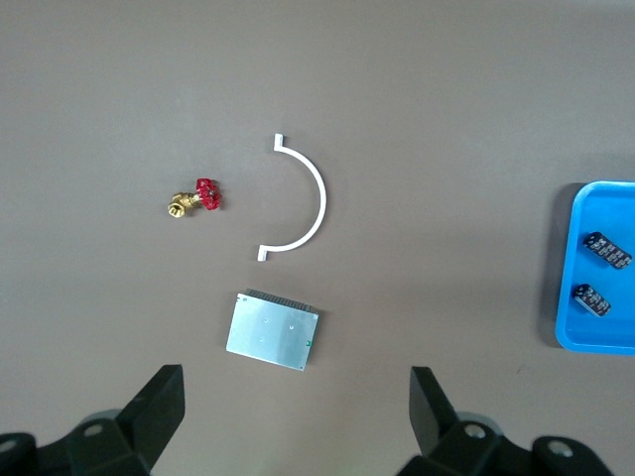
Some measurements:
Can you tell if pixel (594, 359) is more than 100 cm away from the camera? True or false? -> false
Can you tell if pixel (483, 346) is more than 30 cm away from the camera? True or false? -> true
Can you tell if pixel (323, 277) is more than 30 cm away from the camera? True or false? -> true
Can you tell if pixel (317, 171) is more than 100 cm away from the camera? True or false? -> false
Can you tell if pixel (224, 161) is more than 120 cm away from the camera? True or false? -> false
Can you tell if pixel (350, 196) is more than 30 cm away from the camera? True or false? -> true
